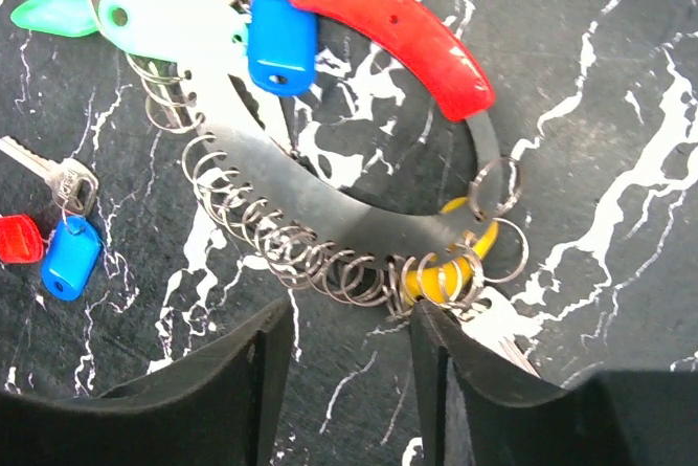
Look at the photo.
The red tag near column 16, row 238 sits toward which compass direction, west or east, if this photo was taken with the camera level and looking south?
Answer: East
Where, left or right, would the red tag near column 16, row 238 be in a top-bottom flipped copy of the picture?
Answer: Left
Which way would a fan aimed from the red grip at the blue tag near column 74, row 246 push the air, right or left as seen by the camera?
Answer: Left
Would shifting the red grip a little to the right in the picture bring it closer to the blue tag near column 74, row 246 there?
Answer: No
